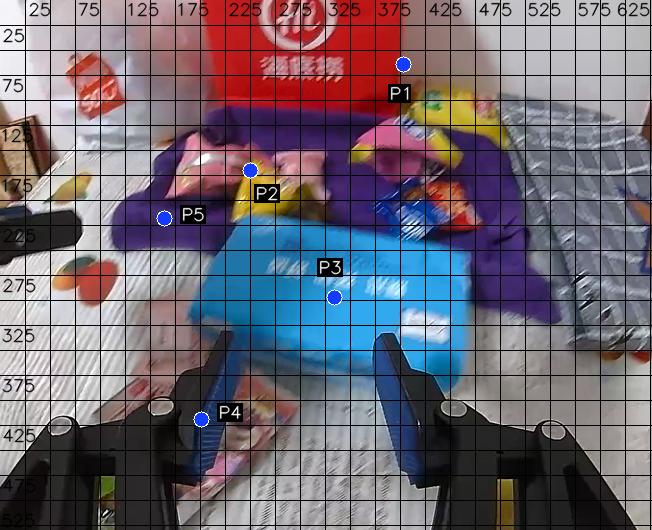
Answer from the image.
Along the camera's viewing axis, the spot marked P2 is 0.30 m out.
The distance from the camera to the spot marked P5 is 0.27 m.
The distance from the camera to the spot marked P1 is 0.43 m.
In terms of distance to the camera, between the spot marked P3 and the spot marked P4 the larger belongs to the spot marked P3.
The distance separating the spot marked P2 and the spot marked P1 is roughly 0.30 m.
